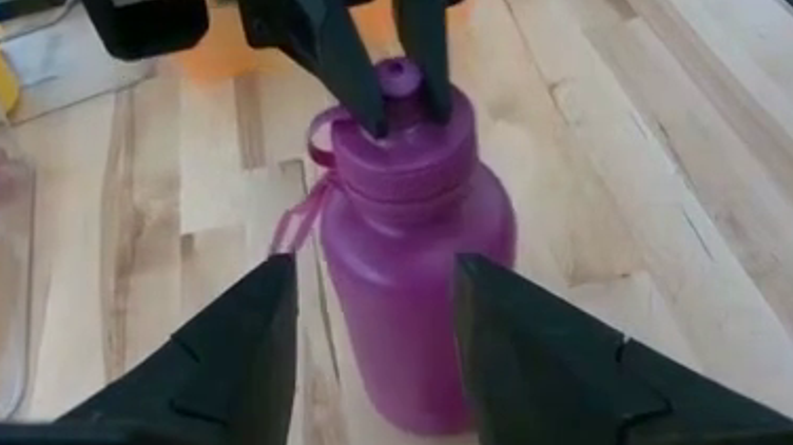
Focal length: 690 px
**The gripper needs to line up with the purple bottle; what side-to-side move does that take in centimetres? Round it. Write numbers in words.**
Right: two centimetres

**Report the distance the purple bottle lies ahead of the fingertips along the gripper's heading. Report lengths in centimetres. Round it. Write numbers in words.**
Eleven centimetres

